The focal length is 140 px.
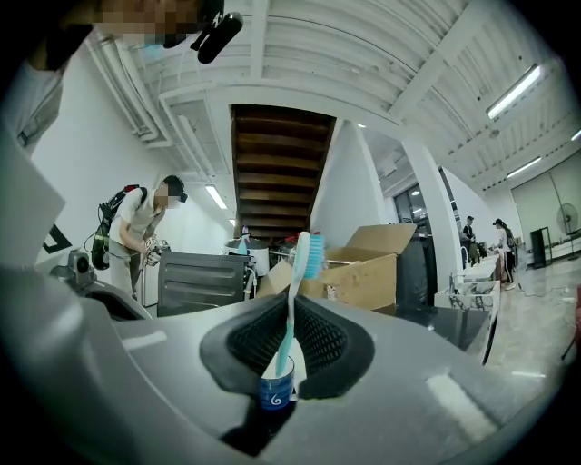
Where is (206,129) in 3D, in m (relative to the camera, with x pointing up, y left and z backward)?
(1.383, 1.164, -1.464)

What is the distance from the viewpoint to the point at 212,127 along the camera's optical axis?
128.9 centimetres

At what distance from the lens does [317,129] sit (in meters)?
1.409

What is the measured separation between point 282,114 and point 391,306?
6.595 ft

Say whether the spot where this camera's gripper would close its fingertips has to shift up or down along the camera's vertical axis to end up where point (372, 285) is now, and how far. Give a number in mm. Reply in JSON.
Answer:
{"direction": "down", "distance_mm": 221}

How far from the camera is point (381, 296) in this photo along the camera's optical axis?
0.596m

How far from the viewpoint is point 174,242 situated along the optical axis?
7.153ft

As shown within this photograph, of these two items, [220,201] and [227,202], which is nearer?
[220,201]

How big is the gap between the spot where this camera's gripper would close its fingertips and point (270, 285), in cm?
60.5

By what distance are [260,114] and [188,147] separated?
1.056m

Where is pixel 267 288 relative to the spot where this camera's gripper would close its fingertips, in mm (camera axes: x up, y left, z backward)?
(-240, 112, -543)

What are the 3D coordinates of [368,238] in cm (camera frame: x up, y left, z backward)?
(-6.4, -56.7, -93.4)

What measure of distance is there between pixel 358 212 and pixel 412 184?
17.535 feet

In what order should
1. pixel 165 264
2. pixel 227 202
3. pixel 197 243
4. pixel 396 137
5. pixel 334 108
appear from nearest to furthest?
1. pixel 165 264
2. pixel 334 108
3. pixel 396 137
4. pixel 197 243
5. pixel 227 202

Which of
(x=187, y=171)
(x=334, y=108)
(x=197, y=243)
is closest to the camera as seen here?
(x=334, y=108)

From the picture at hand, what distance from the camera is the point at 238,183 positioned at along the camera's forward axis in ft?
5.912

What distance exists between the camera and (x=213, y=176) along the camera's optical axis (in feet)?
7.654

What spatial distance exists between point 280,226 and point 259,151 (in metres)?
1.233

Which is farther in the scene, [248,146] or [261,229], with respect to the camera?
[261,229]

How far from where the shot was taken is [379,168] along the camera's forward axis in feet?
15.577

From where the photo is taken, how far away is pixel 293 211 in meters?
2.217

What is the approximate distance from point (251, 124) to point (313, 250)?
1.810 metres

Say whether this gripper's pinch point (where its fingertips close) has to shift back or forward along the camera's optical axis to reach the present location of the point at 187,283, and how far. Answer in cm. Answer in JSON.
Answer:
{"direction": "forward", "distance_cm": 46.7}

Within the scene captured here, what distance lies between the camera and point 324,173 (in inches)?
75.95

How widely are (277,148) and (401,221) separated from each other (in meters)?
6.220

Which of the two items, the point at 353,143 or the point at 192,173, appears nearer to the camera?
the point at 353,143

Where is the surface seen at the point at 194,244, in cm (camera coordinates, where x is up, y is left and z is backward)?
(-35.7, 229.1, -286.9)
